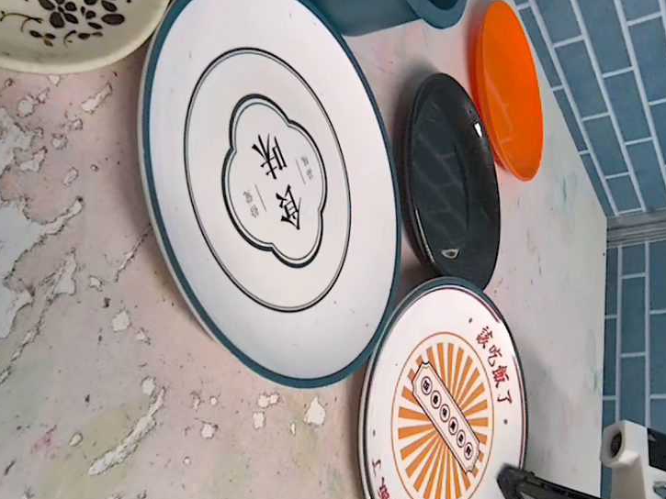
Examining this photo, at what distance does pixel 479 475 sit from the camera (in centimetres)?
43.2

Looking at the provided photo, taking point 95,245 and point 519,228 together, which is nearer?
point 95,245

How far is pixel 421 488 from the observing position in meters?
0.375

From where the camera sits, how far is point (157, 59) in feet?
0.832

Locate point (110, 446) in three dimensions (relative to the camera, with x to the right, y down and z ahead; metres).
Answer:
(-0.079, 0.068, 0.225)

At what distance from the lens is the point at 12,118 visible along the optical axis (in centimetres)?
21.7

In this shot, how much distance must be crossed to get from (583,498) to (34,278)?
0.361 metres

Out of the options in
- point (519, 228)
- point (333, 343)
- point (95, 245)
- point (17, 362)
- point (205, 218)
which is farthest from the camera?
point (519, 228)

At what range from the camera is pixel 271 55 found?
0.320 m

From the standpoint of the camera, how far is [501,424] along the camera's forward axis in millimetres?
476

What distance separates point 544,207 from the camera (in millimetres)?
676

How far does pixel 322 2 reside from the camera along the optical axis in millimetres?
337

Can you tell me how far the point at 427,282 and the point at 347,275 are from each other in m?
0.063

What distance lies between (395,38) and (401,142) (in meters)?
0.068

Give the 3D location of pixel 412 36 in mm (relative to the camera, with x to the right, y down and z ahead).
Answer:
(60, -140, 461)

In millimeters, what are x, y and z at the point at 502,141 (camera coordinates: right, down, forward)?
(158, -88, 569)

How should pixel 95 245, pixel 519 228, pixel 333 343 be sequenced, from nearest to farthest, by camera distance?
pixel 95 245, pixel 333 343, pixel 519 228

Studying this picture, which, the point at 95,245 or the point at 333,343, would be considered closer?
the point at 95,245

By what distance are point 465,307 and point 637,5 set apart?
1.445 feet

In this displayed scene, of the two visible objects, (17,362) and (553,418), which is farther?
(553,418)

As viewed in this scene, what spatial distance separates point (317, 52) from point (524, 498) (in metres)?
0.337

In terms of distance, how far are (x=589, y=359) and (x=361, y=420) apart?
54.0 centimetres

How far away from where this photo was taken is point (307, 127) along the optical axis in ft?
1.134
